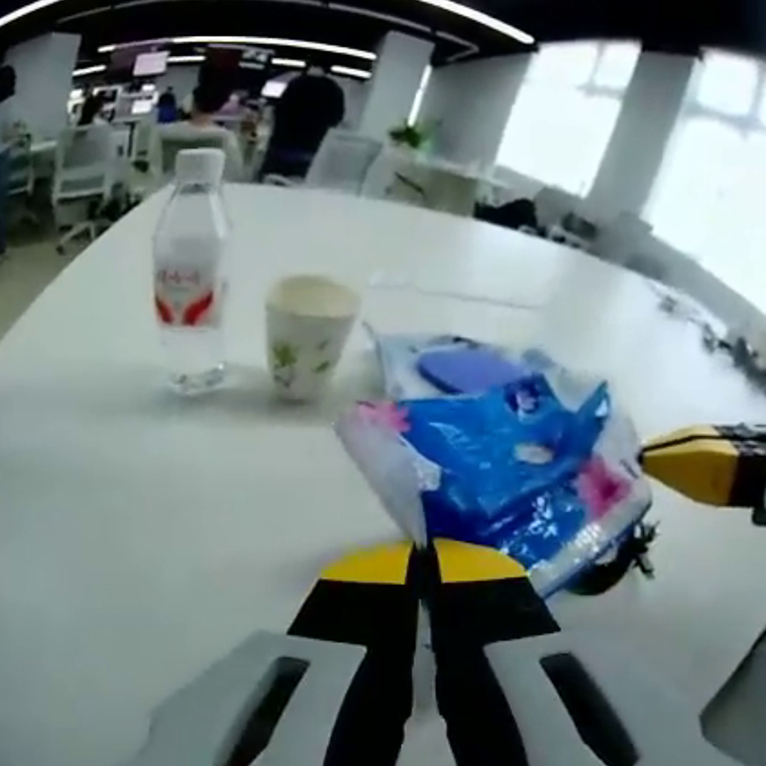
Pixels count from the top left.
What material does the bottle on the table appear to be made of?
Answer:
The bottle appears to be made of clear plastic.
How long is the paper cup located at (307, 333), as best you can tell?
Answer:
Around 96 millimeters
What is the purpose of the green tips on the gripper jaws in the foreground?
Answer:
The tips are yellow, not green; they appear intended for grasping.
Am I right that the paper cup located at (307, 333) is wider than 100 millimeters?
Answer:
No
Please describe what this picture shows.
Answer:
The picture shows black and yellow gripper jaws at a crumpled blue and white package with pink flowers, on a white table that also holds a bottle and a cup, with an office in the background.
